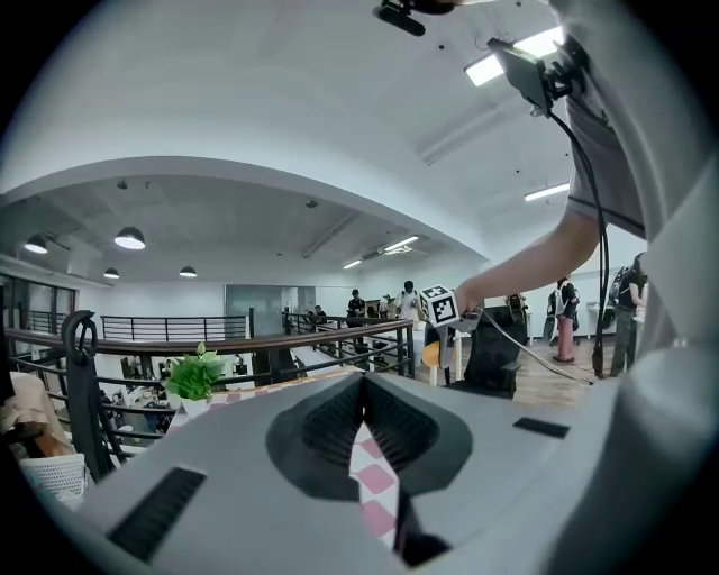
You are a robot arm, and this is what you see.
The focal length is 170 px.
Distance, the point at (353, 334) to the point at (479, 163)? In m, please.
approximately 3.52 m

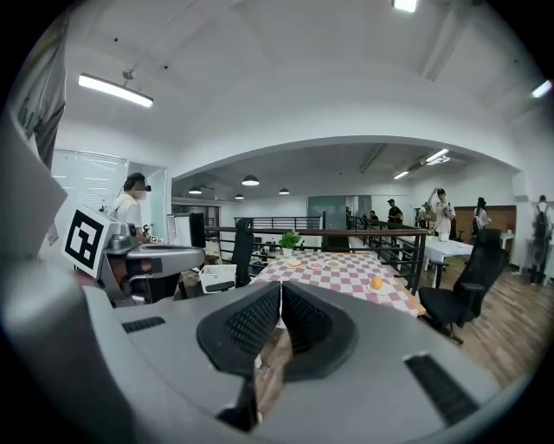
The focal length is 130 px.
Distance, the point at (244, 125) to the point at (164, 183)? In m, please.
approximately 2.38 m

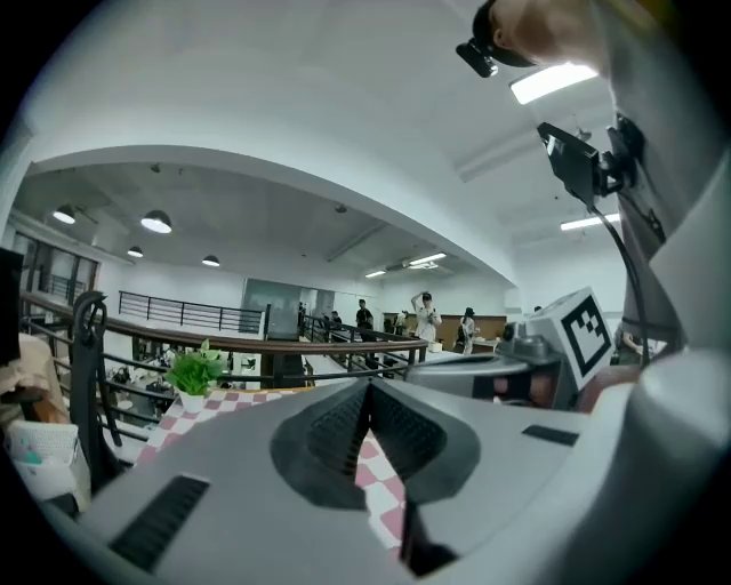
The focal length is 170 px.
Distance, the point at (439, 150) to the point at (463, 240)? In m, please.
approximately 1.41 m

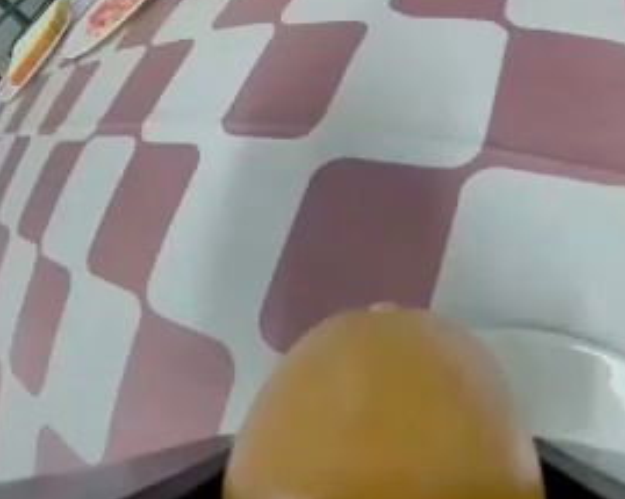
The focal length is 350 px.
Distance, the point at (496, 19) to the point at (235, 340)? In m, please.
approximately 0.19 m

